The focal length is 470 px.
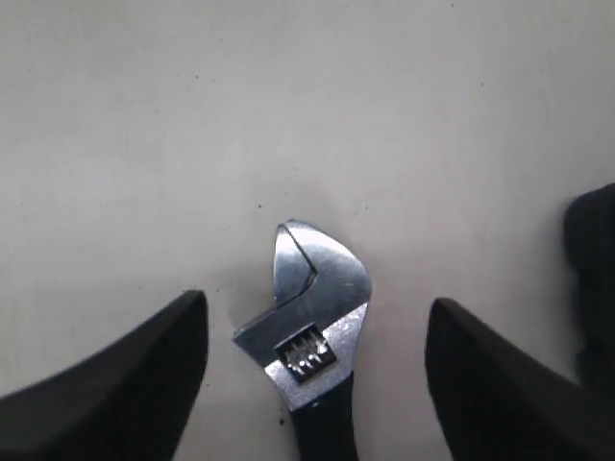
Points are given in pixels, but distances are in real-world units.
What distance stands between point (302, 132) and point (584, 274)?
111 mm

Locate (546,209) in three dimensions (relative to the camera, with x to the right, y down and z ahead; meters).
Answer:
(0.090, -0.001, 0.180)

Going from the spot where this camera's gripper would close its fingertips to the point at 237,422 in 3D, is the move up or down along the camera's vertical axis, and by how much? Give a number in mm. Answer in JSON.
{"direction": "down", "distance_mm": 41}

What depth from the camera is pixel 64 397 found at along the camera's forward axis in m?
0.07

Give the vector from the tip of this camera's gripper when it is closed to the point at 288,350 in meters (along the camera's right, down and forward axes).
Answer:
(-0.008, 0.013, 0.040)

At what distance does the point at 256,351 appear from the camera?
15.9 cm

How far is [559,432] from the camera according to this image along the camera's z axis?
2.47 inches

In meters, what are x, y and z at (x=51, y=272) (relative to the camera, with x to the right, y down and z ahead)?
(-0.090, 0.021, 0.169)

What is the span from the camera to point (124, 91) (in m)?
0.17

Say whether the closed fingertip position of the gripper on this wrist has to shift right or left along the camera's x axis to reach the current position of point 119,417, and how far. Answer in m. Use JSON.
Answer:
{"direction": "left", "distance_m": 0.029}

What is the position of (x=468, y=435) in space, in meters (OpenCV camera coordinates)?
(0.032, 0.044, 0.094)

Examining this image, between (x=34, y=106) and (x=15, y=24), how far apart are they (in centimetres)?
3.1

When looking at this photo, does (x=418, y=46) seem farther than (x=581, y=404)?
Yes

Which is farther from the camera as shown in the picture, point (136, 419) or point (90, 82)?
point (90, 82)

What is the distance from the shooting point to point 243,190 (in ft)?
0.57

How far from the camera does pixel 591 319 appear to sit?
0.535 ft

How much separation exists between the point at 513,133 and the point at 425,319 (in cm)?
7.8

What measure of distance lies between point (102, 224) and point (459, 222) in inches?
5.15

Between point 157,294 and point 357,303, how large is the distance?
72 mm

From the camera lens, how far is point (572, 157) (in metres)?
0.18

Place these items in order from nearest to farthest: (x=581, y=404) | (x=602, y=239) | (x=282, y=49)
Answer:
(x=581, y=404), (x=602, y=239), (x=282, y=49)

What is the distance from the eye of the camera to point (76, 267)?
169mm

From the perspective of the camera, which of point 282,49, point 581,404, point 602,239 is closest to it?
point 581,404

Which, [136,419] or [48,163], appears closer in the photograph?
[136,419]

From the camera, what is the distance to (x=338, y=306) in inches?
6.37

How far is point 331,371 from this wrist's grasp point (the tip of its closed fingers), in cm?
4.6

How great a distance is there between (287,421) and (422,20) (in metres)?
0.16
